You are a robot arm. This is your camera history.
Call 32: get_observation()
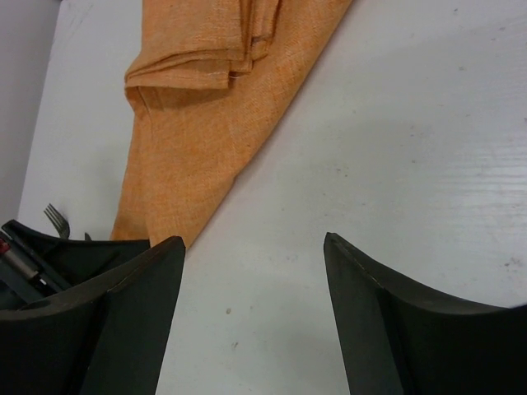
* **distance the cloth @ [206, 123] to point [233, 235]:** 0.10 m.
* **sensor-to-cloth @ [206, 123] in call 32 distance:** 0.29 m.
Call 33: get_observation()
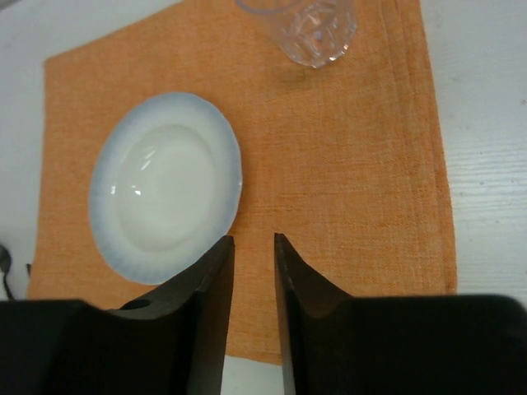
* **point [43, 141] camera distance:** 0.42 m.
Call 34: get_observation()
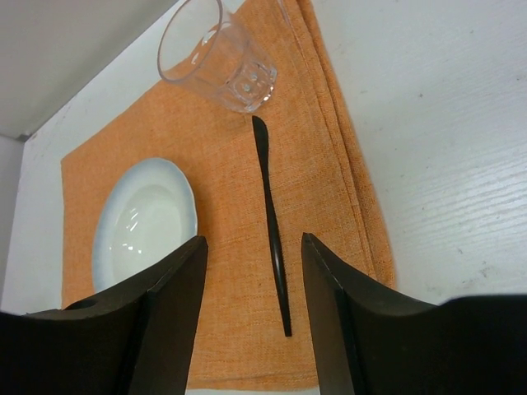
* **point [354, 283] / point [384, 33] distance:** 0.26 m.
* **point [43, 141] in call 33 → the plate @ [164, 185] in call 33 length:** 0.22 m.
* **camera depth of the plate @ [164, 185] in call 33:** 0.33 m.
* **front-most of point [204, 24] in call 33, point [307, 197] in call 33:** Point [307, 197] in call 33.
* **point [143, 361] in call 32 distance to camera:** 0.10 m.
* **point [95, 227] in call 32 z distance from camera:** 0.42 m.
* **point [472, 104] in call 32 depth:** 0.19 m.
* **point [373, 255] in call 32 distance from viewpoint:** 0.21 m.
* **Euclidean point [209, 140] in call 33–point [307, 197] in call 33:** 0.10 m.
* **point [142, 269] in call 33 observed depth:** 0.30 m.
